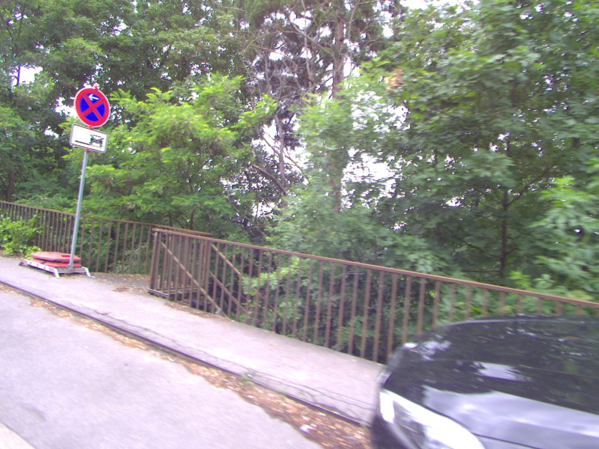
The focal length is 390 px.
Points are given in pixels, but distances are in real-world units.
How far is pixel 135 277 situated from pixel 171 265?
5.00 ft

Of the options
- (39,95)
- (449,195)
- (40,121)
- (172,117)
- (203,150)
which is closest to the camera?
(449,195)

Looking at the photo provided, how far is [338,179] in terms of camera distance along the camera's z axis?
519cm

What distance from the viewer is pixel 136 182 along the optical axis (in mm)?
8309

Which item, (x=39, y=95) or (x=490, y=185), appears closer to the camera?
(x=490, y=185)

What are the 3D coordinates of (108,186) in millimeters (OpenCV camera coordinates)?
(-3660, -693, 7589)

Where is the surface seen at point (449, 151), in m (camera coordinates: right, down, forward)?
(1.95, -0.91, 5.10)

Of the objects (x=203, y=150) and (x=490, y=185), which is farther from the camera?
(x=203, y=150)

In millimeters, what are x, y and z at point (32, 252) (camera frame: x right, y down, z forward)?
(-4961, 502, 7340)

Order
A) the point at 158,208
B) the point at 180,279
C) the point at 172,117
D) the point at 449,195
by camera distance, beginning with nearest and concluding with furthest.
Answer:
1. the point at 449,195
2. the point at 180,279
3. the point at 172,117
4. the point at 158,208

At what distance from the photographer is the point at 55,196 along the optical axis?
11.5 m

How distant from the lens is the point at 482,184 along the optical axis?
195 inches

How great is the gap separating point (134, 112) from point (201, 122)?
170cm

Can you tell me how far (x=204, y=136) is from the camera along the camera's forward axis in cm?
746

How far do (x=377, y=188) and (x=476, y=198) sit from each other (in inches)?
264

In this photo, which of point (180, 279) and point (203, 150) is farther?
point (203, 150)

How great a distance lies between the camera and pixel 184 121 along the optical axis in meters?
7.13

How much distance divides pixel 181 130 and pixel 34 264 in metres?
3.26

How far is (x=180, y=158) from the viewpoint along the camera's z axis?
7.30 meters

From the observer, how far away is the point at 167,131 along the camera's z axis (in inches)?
290

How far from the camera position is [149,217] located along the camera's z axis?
27.5 ft

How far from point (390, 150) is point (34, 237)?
22.8 ft

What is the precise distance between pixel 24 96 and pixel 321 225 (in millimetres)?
9383
